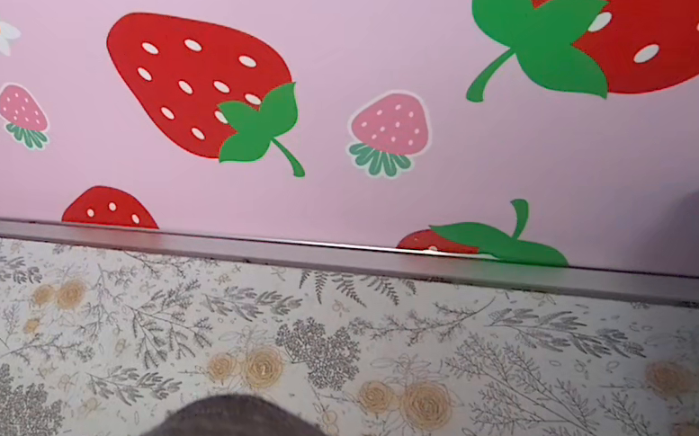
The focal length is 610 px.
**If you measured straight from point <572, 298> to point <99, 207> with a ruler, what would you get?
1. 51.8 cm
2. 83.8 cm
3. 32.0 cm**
1. 51.8 cm

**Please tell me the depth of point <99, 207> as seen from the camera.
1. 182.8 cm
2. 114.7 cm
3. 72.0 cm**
3. 72.0 cm

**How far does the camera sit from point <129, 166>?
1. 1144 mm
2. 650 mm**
2. 650 mm

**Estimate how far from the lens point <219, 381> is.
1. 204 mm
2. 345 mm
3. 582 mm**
3. 582 mm

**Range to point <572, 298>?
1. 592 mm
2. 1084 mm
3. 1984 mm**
1. 592 mm

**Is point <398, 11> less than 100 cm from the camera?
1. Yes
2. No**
1. Yes

